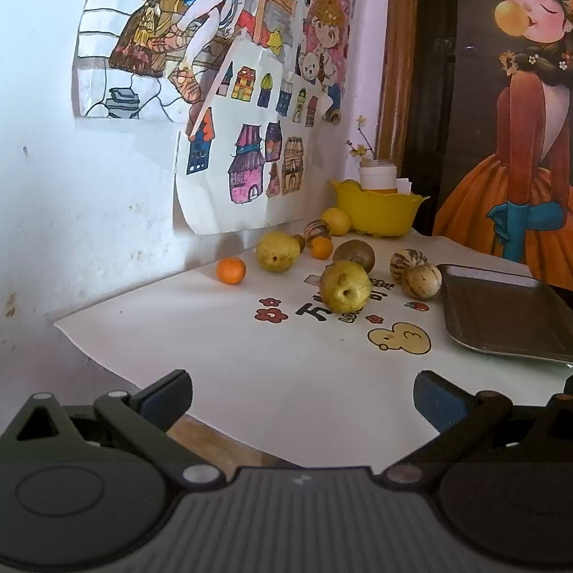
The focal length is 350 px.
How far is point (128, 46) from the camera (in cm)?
23.0
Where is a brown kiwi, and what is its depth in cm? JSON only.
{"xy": [355, 250], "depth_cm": 44.4}
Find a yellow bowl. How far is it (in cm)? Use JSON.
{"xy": [381, 214], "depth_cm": 67.8}
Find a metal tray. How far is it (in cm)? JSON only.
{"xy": [501, 314], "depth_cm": 40.1}
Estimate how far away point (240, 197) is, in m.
0.466
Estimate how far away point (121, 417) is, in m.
0.077
